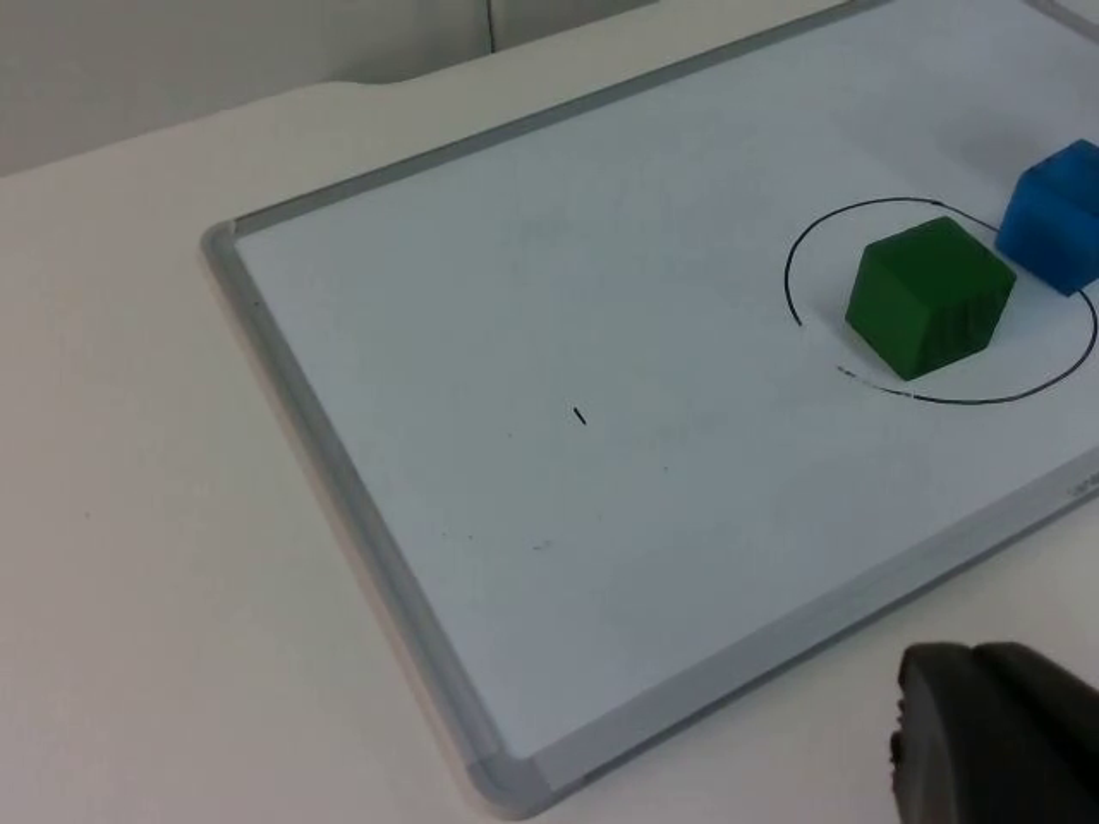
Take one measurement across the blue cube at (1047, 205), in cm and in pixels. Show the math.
Actual span ≈ 6.3 cm
Edge pixels: (1047, 157), (1047, 284)
Span in the image = 284 − 157 = 127 px
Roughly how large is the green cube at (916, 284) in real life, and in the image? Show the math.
Actual span ≈ 7.5 cm
Edge pixels: (874, 242), (981, 349)
Span in the image = √((981 − 874)² + (349 − 242)²) = 151 px
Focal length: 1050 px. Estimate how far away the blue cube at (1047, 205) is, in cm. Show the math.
Distance from the camera = focal length × actual span / span in the image = 1050 × 6.3 / 127 = 52.1 cm
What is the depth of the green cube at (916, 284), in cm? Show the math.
Distance from the camera = focal length × actual span / span in the image = 1050 × 7.5 / 151 = 52.2 cm
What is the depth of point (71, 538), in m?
0.477
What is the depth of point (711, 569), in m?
0.448
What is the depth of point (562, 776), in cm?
39.3
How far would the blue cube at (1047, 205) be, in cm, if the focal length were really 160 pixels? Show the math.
Distance from the camera = focal length × actual span / span in the image = 160 × 6.3 / 127 = 7.9 cm
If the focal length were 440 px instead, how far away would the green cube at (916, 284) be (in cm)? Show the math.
Distance from the camera = focal length × actual span / span in the image = 440 × 7.5 / 151 = 21.9 cm
